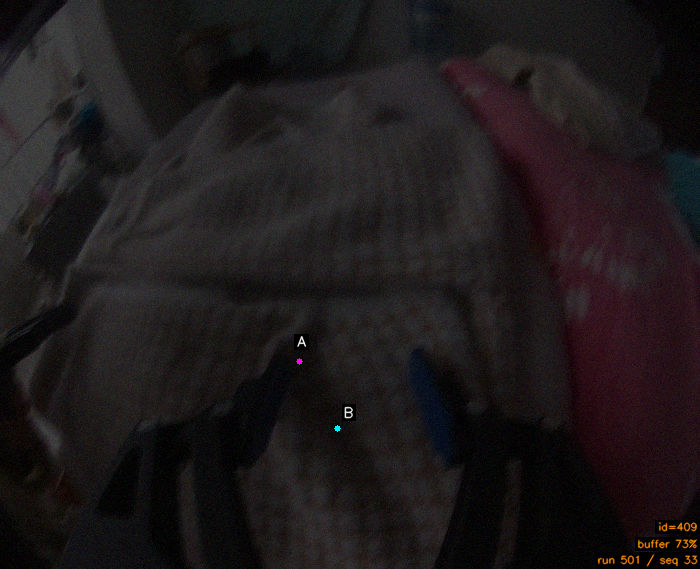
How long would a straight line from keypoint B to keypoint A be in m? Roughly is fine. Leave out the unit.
0.04
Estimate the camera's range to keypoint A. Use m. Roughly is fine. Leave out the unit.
0.13
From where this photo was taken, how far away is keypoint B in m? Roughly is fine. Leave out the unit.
0.12
